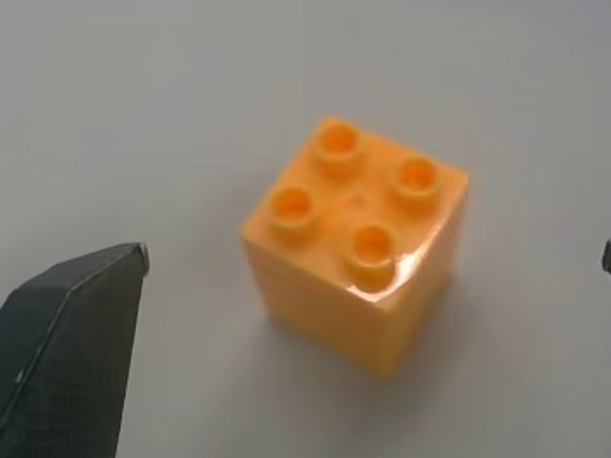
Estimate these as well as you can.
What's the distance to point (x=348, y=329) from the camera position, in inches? Approximately 5.0 inches.
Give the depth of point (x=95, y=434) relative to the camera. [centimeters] Approximately 7.6 centimeters.
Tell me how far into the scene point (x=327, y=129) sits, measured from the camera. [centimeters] Approximately 13.1 centimeters.
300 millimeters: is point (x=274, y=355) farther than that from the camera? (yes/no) No.
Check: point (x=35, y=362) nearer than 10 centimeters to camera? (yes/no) Yes.
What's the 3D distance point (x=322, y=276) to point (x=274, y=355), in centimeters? Approximately 3.1 centimeters.
